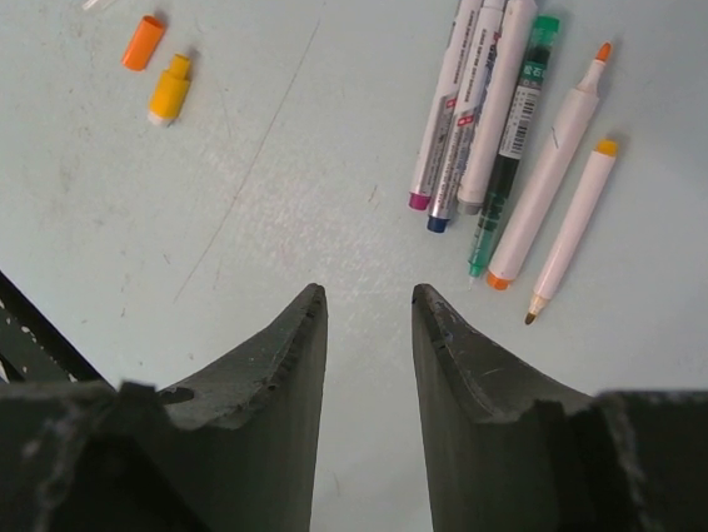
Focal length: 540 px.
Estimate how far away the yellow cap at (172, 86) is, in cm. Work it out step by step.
Physical size ≈ 4.0 cm
Edges: (158, 125), (183, 57)
Apparent size = √((183 - 158)² + (125 - 57)²) = 72 px
Depth = focal length × physical size / apparent size = 540 × 4.0 / 72 = 30.0 cm
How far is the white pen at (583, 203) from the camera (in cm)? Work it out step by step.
Physical size ≈ 8.4 cm
Edges: (534, 319), (610, 140)
Apparent size = √((610 - 534)² + (319 - 140)²) = 194 px
Depth = focal length × physical size / apparent size = 540 × 8.4 / 194 = 23.4 cm
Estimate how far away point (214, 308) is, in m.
0.32
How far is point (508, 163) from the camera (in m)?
0.23
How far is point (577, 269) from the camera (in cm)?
23.8
